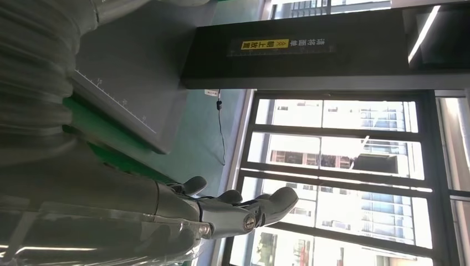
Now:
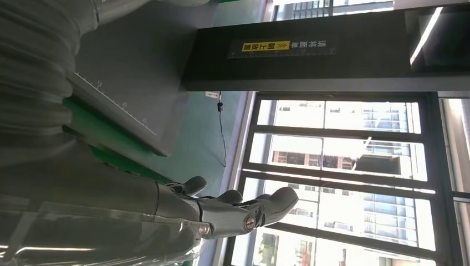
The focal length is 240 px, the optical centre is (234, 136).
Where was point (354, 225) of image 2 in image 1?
[352, 224]
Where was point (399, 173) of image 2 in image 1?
[396, 172]
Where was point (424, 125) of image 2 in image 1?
[421, 124]
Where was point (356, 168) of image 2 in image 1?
[354, 167]
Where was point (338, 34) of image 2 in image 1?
[337, 32]
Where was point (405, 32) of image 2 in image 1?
[403, 31]
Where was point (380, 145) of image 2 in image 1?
[377, 144]
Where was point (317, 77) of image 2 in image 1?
[316, 75]
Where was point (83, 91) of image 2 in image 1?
[83, 88]
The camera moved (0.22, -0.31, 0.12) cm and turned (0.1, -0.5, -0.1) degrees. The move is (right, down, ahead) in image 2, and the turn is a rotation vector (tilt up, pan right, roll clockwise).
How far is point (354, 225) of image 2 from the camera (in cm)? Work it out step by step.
Same point in image 1: (352, 224)
Lens distortion: small
Corrected for the turn = (352, 224) rotated by (-0.1, 0.5, 0.1) degrees = (355, 225)
Disparity in x = 355 - 354 = 1 px, too small to triangulate
Estimated depth: about 247.7 cm
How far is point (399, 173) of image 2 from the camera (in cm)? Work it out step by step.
Same point in image 1: (396, 172)
Lens distortion: small
Corrected for the turn = (396, 172) rotated by (-0.1, 0.5, 0.1) degrees = (399, 173)
Disparity in x = 399 - 399 = 0 px, too small to triangulate
Estimated depth: about 252.8 cm
